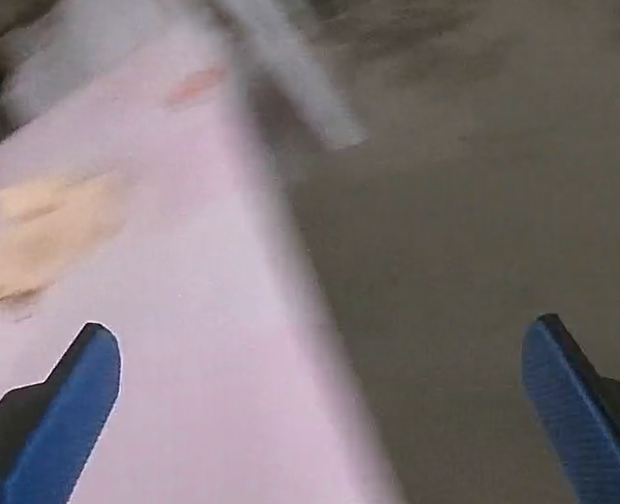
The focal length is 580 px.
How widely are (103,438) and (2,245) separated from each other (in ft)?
0.914

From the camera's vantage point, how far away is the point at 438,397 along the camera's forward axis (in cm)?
70.2

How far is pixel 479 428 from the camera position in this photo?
65.2 cm

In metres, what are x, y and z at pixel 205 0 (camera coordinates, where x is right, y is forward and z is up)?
(-0.263, 1.328, 0.617)

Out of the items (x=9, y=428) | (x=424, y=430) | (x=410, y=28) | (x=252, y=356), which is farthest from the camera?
(x=410, y=28)

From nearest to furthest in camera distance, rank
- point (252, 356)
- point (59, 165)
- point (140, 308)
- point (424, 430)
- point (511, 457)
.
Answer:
1. point (252, 356)
2. point (140, 308)
3. point (59, 165)
4. point (511, 457)
5. point (424, 430)

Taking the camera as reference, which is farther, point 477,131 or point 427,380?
point 477,131

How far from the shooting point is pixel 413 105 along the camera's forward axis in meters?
1.023

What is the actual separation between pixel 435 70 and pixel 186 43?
661mm

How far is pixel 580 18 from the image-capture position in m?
0.918

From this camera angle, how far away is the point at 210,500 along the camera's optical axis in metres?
0.224

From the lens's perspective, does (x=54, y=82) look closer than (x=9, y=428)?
No

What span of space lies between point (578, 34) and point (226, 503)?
978 millimetres

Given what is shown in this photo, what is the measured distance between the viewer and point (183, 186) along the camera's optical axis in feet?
1.213

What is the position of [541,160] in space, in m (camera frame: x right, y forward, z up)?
(0.345, 0.812, 0.130)

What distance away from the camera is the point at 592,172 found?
753 millimetres

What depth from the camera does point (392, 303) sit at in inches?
32.23

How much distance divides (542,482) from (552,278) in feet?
0.866

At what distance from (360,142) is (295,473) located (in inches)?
34.69

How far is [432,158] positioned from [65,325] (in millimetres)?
712

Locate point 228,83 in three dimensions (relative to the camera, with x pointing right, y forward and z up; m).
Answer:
(-0.065, 0.444, 0.133)

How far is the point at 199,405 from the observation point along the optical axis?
25.8cm

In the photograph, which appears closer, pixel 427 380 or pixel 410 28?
pixel 427 380
